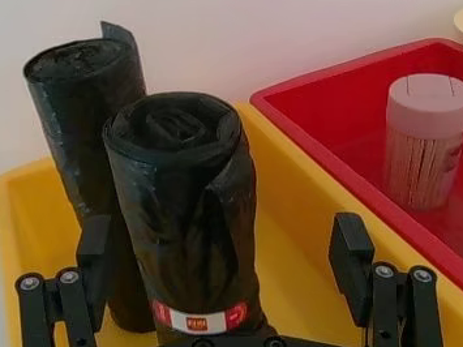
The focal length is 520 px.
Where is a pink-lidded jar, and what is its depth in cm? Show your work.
Location: (429, 106)
Edge pixels: (388, 134), (461, 148)
Size in the image = √((461 − 388)² + (148 − 134)²) = 74 px
Physical size ≈ 4.6 cm
Distance = focal length × physical size ÷ size in the image = 520 × 4.6 ÷ 74 = 32.3 cm
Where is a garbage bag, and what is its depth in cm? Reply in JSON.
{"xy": [176, 145], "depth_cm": 15.3}
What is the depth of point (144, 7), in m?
0.377
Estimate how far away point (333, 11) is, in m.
0.441
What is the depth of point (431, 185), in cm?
34.1
